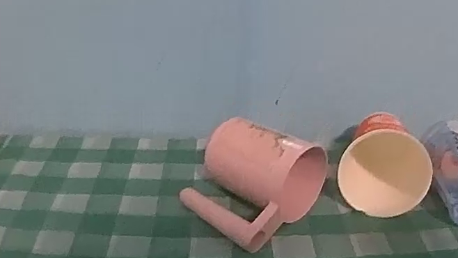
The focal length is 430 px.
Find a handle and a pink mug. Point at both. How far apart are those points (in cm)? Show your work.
Handle: pixel (250, 235), depth: about 34.3 cm
Pink mug: pixel (278, 171), depth: about 35.4 cm
Difference across the image: about 5.6 cm
Depth difference = 35.4 - 34.3 = 1.1 cm
Total distance = sqrt(difference across the image^2 + depth difference^2) = sqrt(5.6^2 + 1.1^2) = 5.7 cm
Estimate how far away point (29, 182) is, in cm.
41.6
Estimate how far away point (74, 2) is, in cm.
43.6
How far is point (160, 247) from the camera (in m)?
0.351
